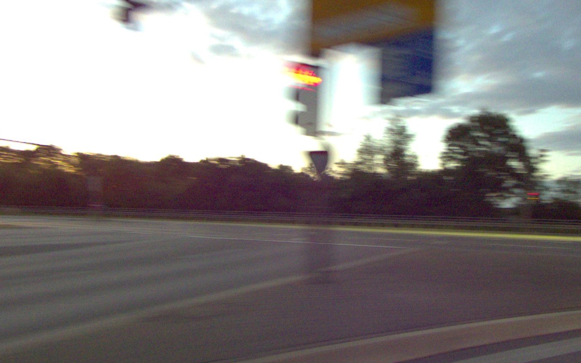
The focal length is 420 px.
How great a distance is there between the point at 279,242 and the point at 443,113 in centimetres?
1253

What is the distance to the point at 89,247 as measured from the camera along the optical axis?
49.3ft

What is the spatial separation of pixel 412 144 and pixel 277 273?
42.1 metres

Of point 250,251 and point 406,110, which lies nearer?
point 406,110

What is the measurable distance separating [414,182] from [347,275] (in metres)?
38.6

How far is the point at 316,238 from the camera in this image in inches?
808

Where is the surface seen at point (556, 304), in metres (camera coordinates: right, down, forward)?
(3.80, 1.68, 5.76)

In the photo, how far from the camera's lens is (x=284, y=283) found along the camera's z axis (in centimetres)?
723

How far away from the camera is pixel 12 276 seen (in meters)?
8.90

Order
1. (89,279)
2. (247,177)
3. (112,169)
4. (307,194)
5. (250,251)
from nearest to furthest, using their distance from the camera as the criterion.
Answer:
(89,279), (250,251), (307,194), (247,177), (112,169)

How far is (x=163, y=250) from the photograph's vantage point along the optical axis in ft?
46.8

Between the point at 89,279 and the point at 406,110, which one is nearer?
the point at 406,110

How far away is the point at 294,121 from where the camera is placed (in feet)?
22.7

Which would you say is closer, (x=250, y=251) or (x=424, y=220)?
(x=250, y=251)

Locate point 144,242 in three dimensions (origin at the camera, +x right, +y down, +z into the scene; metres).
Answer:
(-5.92, 2.40, 17.18)

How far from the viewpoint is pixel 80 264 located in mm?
10712

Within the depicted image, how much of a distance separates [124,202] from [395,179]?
1423 inches

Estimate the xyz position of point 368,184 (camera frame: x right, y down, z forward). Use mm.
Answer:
(8273, 285, 44297)

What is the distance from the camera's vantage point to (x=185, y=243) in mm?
17050

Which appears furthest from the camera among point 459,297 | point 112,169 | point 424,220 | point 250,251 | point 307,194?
point 112,169

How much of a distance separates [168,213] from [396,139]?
90.1 ft

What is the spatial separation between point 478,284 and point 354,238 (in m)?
13.4

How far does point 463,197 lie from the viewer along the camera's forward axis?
136 ft
